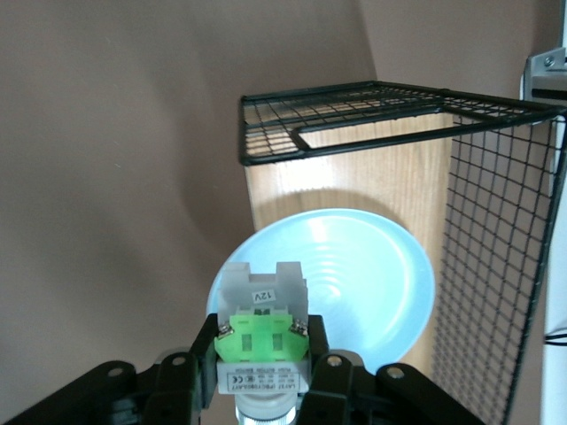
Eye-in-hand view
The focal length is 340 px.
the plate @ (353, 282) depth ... 29.2 centimetres.
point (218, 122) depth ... 38.0 centimetres.
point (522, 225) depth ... 22.9 centimetres.
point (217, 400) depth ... 49.5 centimetres.
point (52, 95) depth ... 34.9 centimetres.
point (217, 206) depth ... 41.9 centimetres.
